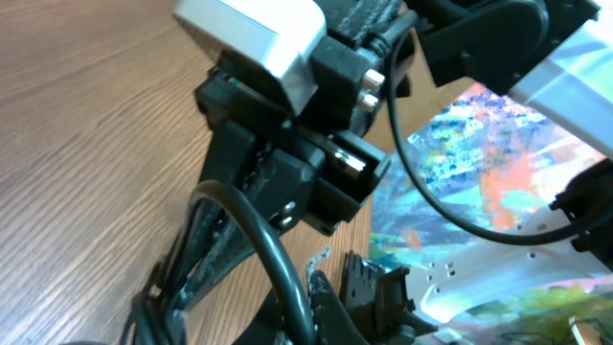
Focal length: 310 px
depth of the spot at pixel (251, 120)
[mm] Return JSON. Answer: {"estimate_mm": 144}
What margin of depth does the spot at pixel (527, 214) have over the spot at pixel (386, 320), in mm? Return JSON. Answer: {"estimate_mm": 560}
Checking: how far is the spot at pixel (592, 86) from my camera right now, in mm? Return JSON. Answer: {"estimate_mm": 182}
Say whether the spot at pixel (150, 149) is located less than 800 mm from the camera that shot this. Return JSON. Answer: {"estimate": true}
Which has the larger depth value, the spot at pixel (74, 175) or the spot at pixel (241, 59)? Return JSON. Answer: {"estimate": "spot at pixel (74, 175)"}
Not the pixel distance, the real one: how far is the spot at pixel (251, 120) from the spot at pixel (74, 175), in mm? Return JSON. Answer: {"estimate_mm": 387}
